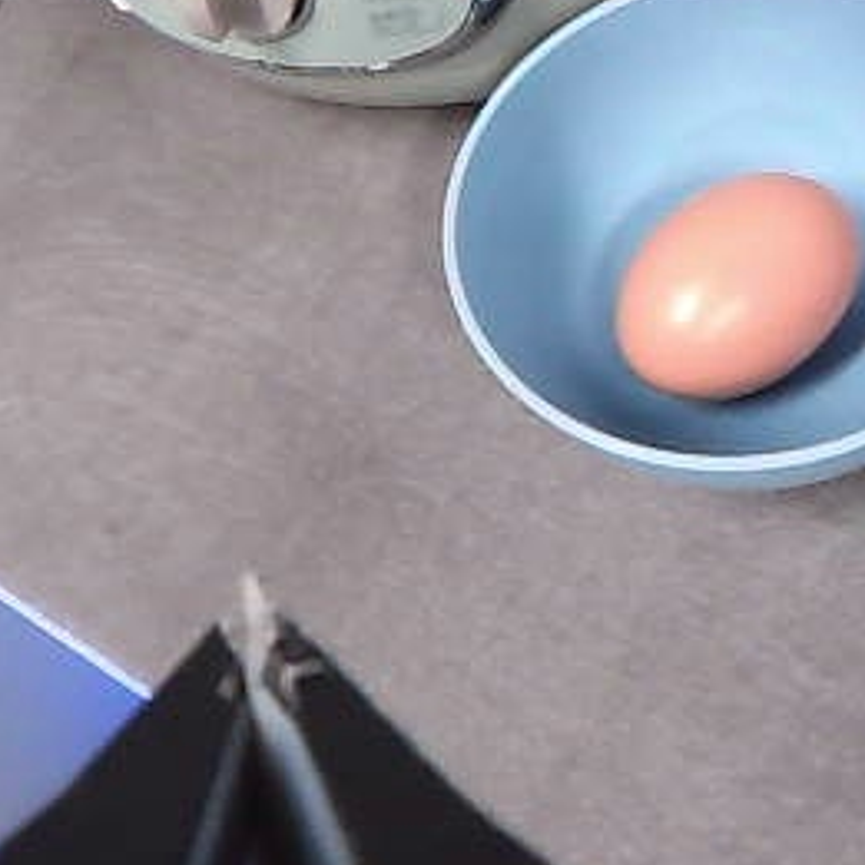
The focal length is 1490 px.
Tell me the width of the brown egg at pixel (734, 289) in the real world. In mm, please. 57 millimeters
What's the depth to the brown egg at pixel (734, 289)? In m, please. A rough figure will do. 0.32 meters
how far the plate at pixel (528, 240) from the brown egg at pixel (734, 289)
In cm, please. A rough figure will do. 5 centimeters
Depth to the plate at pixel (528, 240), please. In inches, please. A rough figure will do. 14 inches
